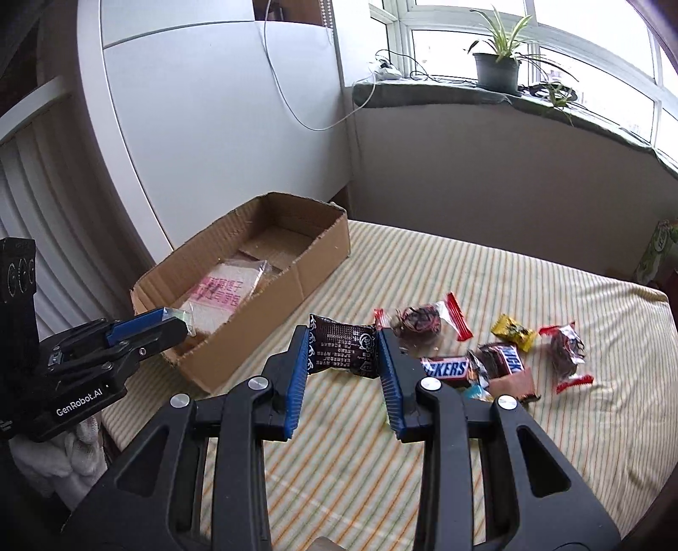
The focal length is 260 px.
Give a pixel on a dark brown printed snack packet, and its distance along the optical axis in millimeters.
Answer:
[341, 349], 114 millimeters

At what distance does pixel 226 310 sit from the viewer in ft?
0.80

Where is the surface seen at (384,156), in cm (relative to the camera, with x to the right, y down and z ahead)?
(13.4, -34.1, 73.6)

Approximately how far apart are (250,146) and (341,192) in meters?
0.46

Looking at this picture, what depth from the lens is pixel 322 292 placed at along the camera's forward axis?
30.4 cm

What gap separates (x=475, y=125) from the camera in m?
0.54

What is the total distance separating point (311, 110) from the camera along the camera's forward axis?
1.856ft

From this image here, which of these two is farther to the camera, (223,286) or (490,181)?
(490,181)

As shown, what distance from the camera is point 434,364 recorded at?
0.657 feet

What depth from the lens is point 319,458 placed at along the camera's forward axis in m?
0.17

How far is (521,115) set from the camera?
45.2 cm

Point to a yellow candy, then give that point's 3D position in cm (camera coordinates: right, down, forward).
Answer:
(513, 333), at (17.4, 6.5, 21.6)

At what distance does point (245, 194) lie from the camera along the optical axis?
1.544ft

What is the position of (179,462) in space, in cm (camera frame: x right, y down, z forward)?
(-4.0, 4.8, 4.1)

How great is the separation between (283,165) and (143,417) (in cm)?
53.7

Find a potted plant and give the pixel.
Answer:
(498, 63)

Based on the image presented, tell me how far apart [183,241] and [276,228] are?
160mm

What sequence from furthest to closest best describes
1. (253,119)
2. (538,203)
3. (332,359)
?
1. (538,203)
2. (253,119)
3. (332,359)

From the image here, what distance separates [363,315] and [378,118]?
0.63m

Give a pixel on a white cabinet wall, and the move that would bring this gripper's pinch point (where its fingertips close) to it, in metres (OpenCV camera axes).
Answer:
(203, 126), offset (-0.225, -0.267, 0.208)

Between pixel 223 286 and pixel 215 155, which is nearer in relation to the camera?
pixel 223 286

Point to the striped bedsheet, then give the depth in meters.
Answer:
[339,466], 0.160 meters

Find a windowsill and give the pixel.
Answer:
(423, 91)
